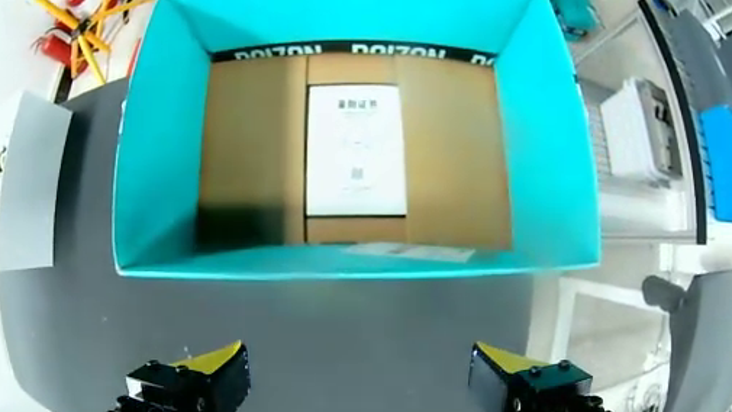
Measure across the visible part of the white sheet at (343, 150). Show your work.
Actual size ≈ 11.4 cm
Edge pixels: (306, 150), (403, 150)
Size in pixels = 403 − 306 = 97 px
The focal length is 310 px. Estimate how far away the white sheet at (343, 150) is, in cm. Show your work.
Depth = focal length × actual size / size in pixels = 310 × 11.4 / 97 = 36.4 cm
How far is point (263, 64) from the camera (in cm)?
34.1
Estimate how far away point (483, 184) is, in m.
0.347
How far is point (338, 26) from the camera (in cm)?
29.1
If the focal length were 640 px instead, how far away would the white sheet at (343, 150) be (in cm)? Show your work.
Depth = focal length × actual size / size in pixels = 640 × 11.4 / 97 = 75.2 cm
